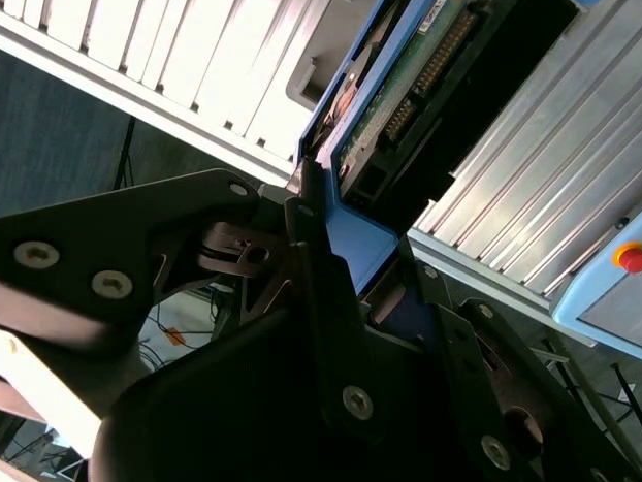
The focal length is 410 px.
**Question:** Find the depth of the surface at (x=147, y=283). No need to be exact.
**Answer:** Roughly 7 centimeters from the viewpoint.

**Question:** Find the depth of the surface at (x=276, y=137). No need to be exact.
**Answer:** Roughly 45 centimeters from the viewpoint.

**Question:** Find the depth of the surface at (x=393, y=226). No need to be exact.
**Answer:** Roughly 13 centimeters from the viewpoint.

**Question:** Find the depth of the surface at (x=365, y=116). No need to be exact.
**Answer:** Roughly 15 centimeters from the viewpoint.

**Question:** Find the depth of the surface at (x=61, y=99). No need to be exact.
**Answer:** Roughly 121 centimeters from the viewpoint.

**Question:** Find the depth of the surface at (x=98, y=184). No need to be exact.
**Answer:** Roughly 135 centimeters from the viewpoint.

